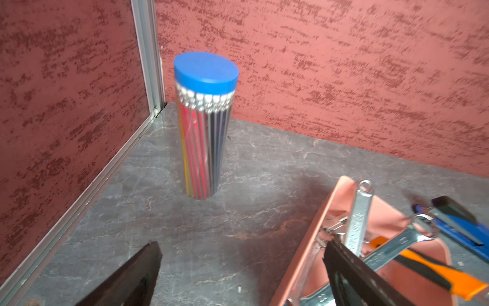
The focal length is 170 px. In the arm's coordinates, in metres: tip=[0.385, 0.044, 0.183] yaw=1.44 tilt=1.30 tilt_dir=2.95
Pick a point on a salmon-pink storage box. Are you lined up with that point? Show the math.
Salmon-pink storage box: at (388, 221)
Where the gripper would land, going straight down: (213, 303)
Gap right in the image ≈ 0.263 m
Gap up in the image ≈ 0.095 m
Image right, in the arm's axes = (cos(yaw), sin(yaw)) = (cos(1.44), sin(1.44)) = (0.130, 0.991)
Image up, in the arm's axes = (-sin(yaw), cos(yaw)) = (-0.991, 0.130)
Move = gap right × image right + gap up × image up = 0.263 × (0.130, 0.991) + 0.095 × (-0.991, 0.130) = (-0.060, 0.273) m
New position = tip + move = (0.385, 0.044) + (-0.060, 0.273) = (0.325, 0.317) m
Distance to move = √((-0.060)² + 0.273²) = 0.280 m
Lined up (within 0.02 m)? 0.280 ≥ 0.02, so no
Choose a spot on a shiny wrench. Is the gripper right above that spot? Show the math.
Shiny wrench: at (410, 236)
Where the gripper would land, going straight down: (213, 303)
Gap right in the image ≈ 0.256 m
Gap up in the image ≈ 0.063 m
Image right, in the arm's axes = (cos(yaw), sin(yaw)) = (cos(1.44), sin(1.44)) = (0.130, 0.991)
Image up, in the arm's axes = (-sin(yaw), cos(yaw)) = (-0.991, 0.130)
Move = gap right × image right + gap up × image up = 0.256 × (0.130, 0.991) + 0.063 × (-0.991, 0.130) = (-0.029, 0.262) m
New position = tip + move = (0.385, 0.044) + (-0.029, 0.262) = (0.356, 0.306) m
Distance to move = √((-0.029)² + 0.262²) = 0.264 m
Lined up (within 0.02 m)? 0.264 ≥ 0.02, so no
